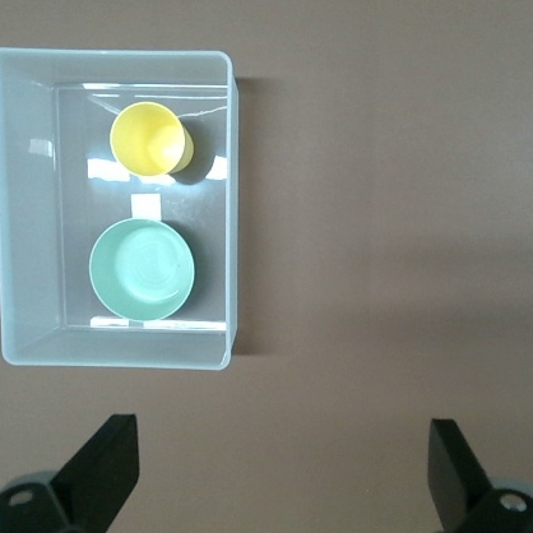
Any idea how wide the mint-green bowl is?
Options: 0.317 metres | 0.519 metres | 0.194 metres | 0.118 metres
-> 0.118 metres
